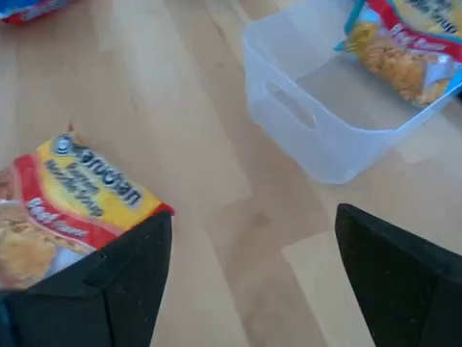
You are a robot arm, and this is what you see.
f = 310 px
In this picture, the packet at (61, 202) is left of the gripper or right?
Answer: left
Along the approach direction, how far is the packet at (61, 202) past the fingertips (centimetres)? Just the number.
Answer: 10.7
